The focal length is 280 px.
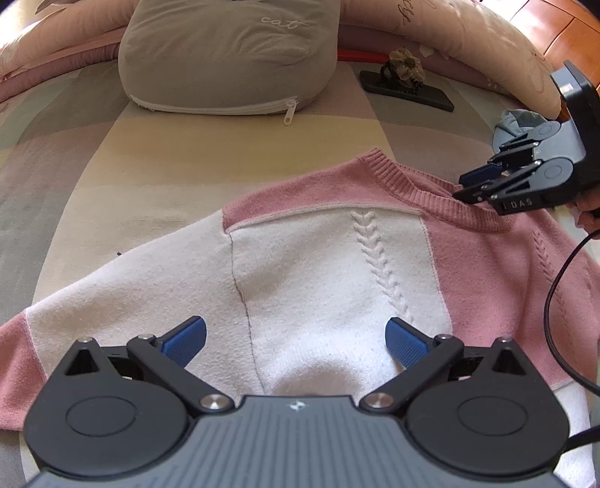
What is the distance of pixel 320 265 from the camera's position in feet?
0.683

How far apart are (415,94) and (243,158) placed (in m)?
0.313

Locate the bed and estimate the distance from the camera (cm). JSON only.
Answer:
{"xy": [156, 164], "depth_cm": 24.6}

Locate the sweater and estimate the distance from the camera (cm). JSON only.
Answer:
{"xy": [330, 270], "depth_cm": 20.6}

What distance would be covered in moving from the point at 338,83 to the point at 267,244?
307 mm

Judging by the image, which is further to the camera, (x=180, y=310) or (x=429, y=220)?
(x=429, y=220)

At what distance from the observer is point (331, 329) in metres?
0.178

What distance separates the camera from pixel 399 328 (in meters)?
0.125

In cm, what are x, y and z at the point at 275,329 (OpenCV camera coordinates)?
(-1.4, 5.0, 18.1)

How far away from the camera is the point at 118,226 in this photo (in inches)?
8.18

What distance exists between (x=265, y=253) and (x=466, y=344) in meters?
0.171

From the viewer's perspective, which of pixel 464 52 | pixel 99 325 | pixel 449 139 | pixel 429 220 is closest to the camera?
pixel 99 325

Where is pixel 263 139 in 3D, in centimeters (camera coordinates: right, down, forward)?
(-3.6, -12.1, 27.8)

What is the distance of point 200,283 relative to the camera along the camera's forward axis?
19.2cm

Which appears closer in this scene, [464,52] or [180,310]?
[180,310]

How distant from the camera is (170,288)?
0.186 m

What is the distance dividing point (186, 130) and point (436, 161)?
29.3cm

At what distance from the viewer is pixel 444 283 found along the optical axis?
203mm

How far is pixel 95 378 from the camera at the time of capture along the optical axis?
5.7 cm
